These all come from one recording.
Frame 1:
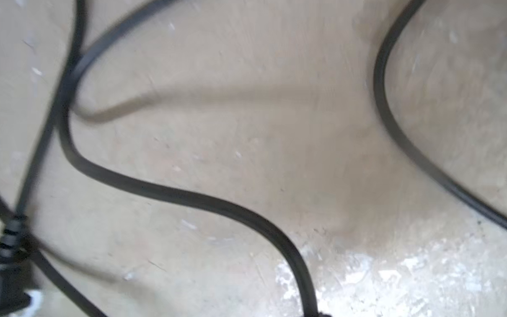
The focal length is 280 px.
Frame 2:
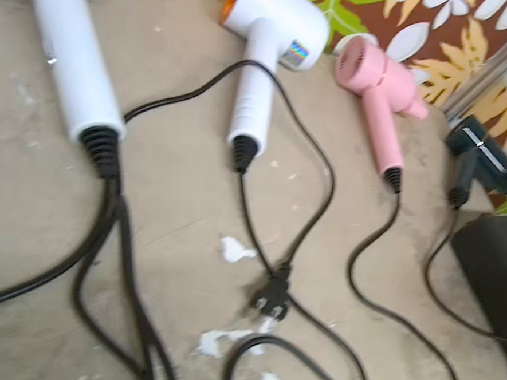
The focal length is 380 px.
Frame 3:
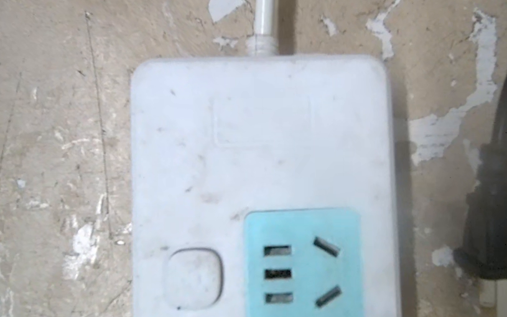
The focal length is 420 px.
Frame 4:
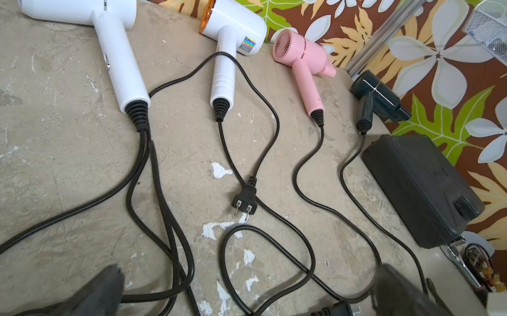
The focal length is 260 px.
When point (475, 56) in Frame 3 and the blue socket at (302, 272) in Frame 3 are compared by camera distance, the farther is point (475, 56) in Frame 3.
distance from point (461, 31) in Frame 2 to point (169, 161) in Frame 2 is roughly 60.3 centimetres
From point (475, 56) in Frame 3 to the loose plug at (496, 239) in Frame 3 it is 6.8 centimetres.
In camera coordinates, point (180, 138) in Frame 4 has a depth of 31.1 centimetres.
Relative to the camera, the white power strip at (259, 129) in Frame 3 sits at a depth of 12.2 centimetres.
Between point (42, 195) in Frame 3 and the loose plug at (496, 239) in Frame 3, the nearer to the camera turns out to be the loose plug at (496, 239) in Frame 3.
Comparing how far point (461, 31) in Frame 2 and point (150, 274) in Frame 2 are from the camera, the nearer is point (150, 274) in Frame 2.
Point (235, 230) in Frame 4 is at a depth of 27.9 centimetres.
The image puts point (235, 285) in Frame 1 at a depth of 14.9 centimetres.
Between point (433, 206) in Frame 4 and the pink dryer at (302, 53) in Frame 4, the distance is 35.9 centimetres.
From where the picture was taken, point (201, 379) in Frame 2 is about 24.5 centimetres away.
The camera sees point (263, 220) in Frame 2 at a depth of 34.3 centimetres.
